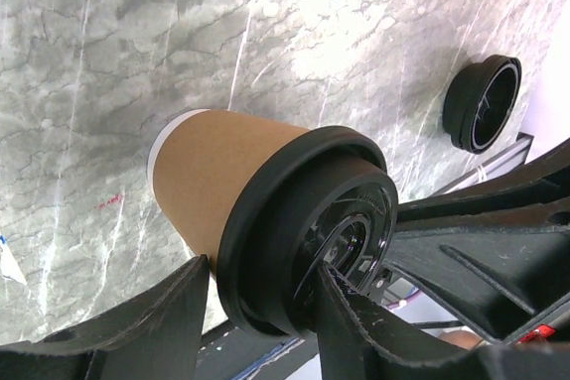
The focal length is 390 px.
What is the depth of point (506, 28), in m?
0.38
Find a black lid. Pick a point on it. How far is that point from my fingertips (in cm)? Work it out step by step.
Where the fingertips would meet: pixel (259, 267), depth ≈ 14.9 cm
Black lid: pixel (482, 93), depth ≈ 33.4 cm
Forward = object depth - fingertip depth = 33.4 - 14.9 = 18.5 cm
Right of the fingertips ≈ 18.6 cm
Down from the fingertips ≈ -12.8 cm
Total distance = √(forward² + right² + down²) = √(18.5² + 18.6² + (-12.8)²) = 29.2 cm
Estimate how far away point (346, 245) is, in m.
0.15
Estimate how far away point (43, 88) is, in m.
0.15
